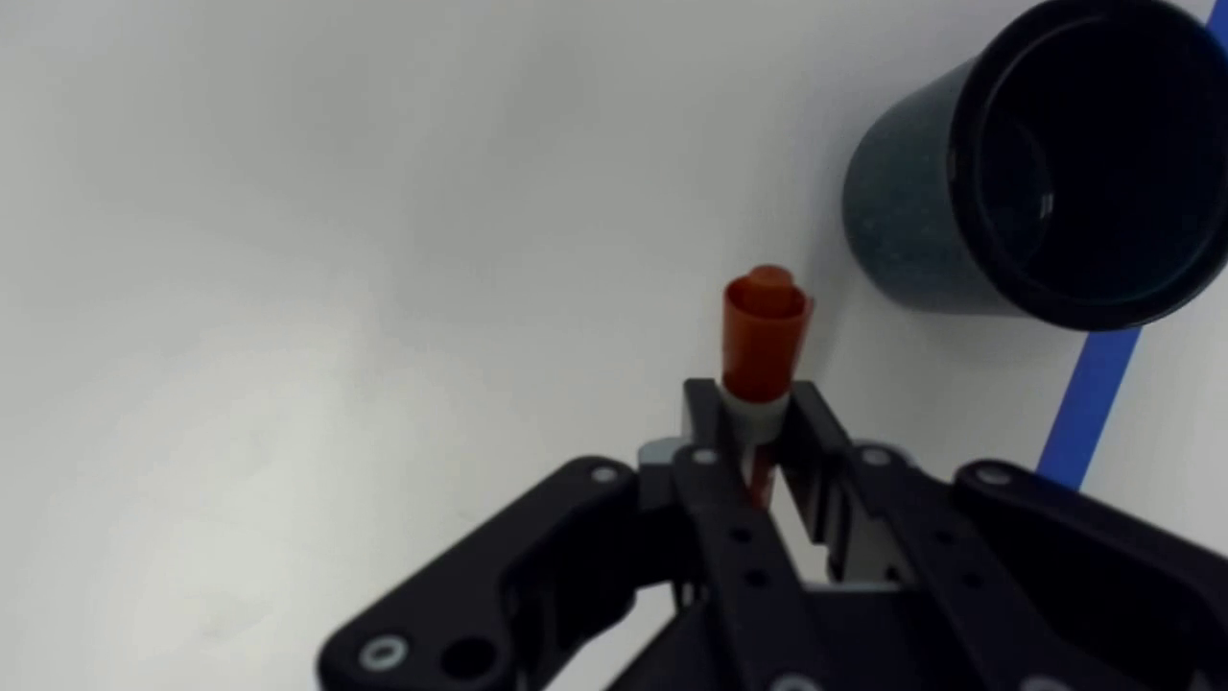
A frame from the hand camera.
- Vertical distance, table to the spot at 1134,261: 8 cm
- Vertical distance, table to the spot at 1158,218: 8 cm
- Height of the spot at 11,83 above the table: 0 cm
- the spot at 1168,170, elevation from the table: 8 cm
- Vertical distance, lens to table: 29 cm
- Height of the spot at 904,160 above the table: 7 cm
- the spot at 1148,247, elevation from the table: 8 cm
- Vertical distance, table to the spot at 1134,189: 7 cm
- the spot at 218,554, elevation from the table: 0 cm
